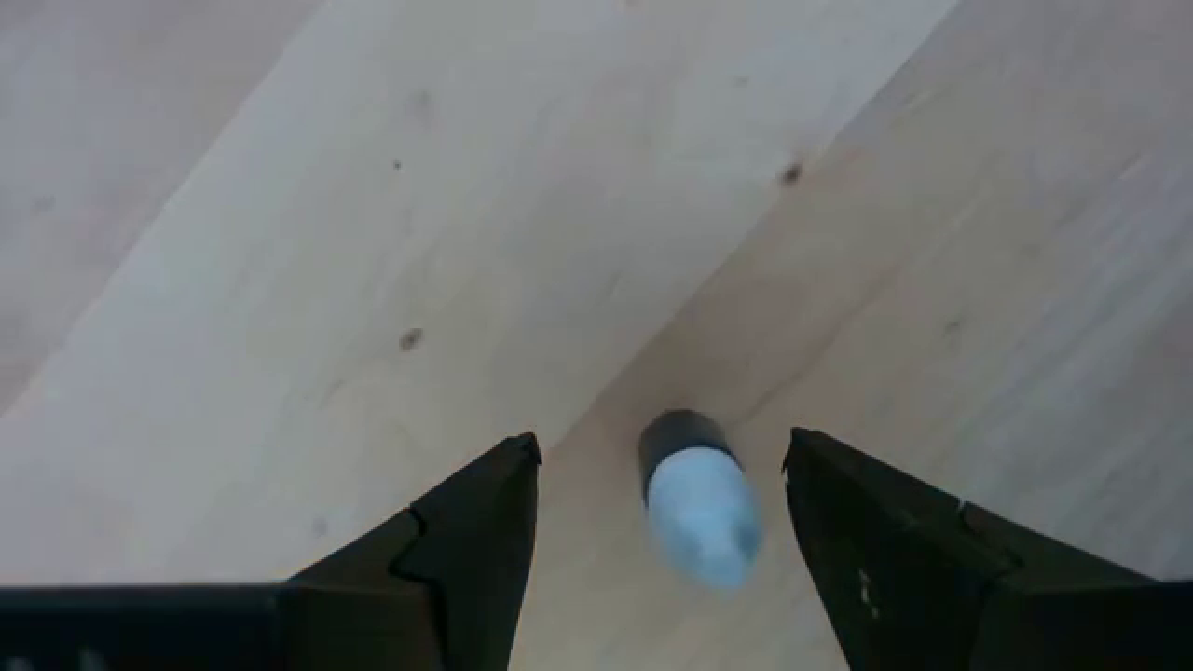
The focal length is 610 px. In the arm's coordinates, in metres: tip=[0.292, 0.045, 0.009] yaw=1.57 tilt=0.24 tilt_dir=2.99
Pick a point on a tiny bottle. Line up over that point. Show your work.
Tiny bottle: pixel (703, 507)
Where the gripper would land: (657, 446)
Offset right in the image ~ 0.005 m
Offset up in the image ~ -0.004 m
Image right, in the arm's axes = (cos(yaw), sin(yaw)) = (cos(1.57), sin(1.57)) = (0.001, 1.000)
Image up, in the arm's axes = (-sin(yaw), cos(yaw)) = (-1.000, 0.001)
Move = offset right * image right + offset up * image up = 0.005 * (0.001, 1.000) + (-0.004) * (-1.000, 0.001) = (0.004, 0.005) m
Goal = tip + move = (0.292, 0.045) + (0.004, 0.005) = (0.296, 0.050) m
Distance to move = sqrt(0.004**2 + 0.005**2) = 0.006 m
Lined up before moving (within 0.02 m)? 0.006 < 0.02, so yes
